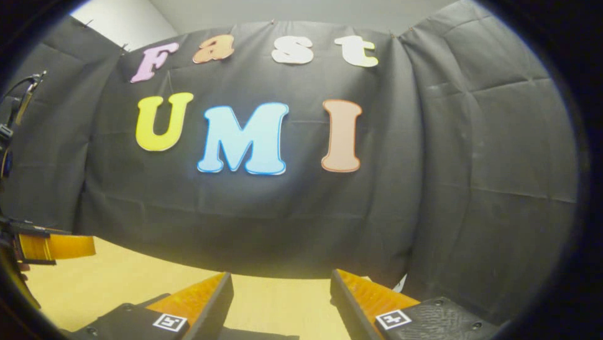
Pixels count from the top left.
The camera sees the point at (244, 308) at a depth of 40.2 centimeters.
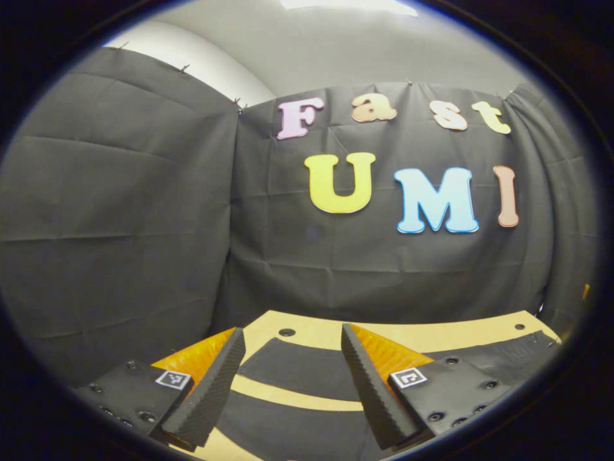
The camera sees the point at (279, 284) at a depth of 103.8 centimeters.
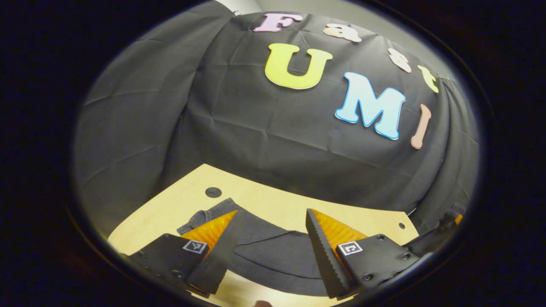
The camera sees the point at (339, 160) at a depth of 61.4 centimeters.
